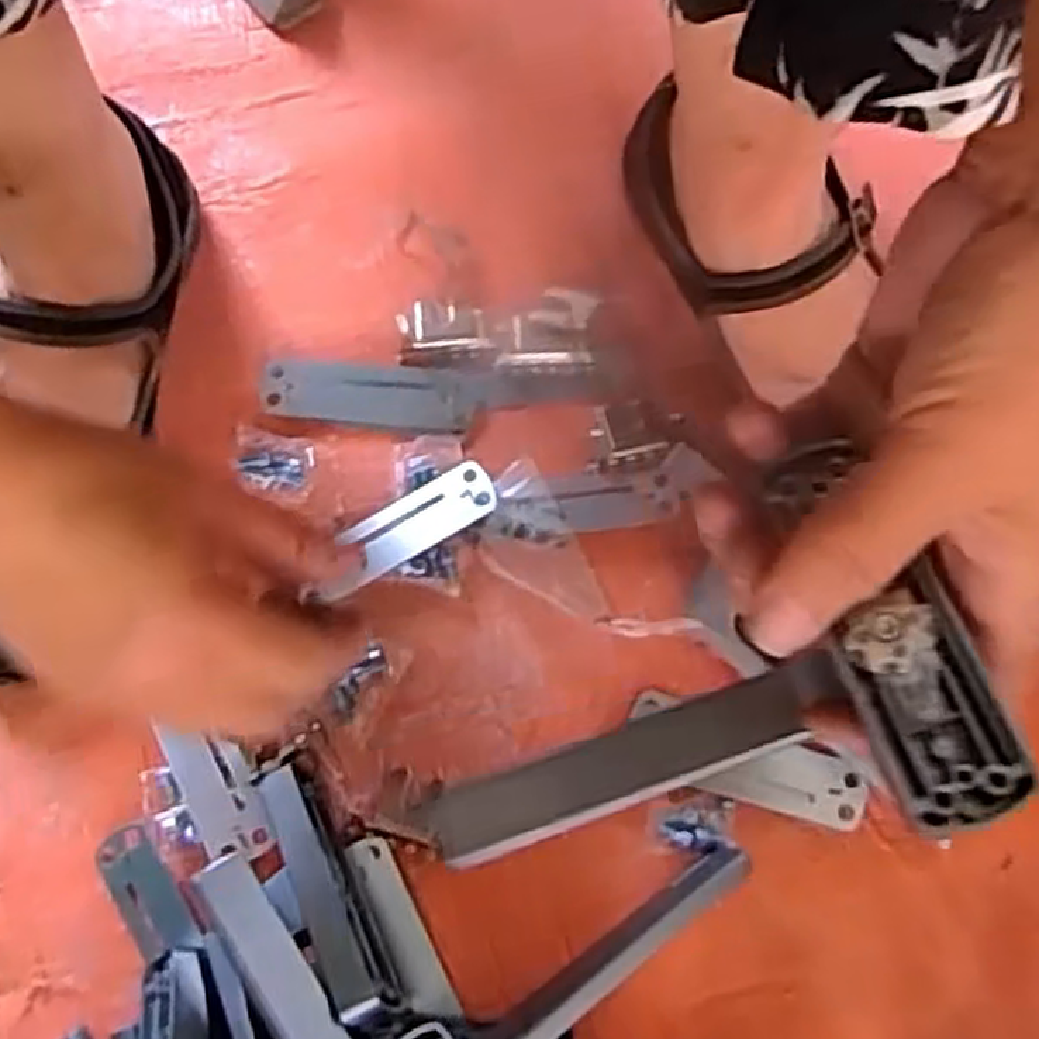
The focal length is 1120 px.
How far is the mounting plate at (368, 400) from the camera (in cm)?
50.6
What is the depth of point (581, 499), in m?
0.478
